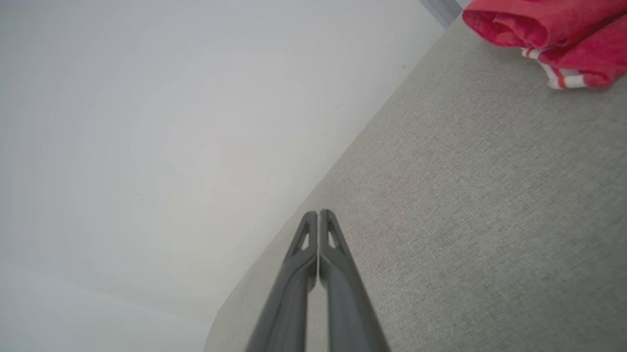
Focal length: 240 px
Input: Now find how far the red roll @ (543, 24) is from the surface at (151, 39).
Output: 55.2 cm
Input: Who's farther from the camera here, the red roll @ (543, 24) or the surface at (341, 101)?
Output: the surface at (341, 101)
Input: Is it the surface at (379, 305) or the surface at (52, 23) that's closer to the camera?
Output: the surface at (379, 305)
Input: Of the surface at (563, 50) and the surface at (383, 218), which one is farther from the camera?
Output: the surface at (383, 218)
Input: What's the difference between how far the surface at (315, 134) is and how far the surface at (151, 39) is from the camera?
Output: 17.0 cm
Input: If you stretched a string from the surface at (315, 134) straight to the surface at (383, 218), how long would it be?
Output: 39.1 cm
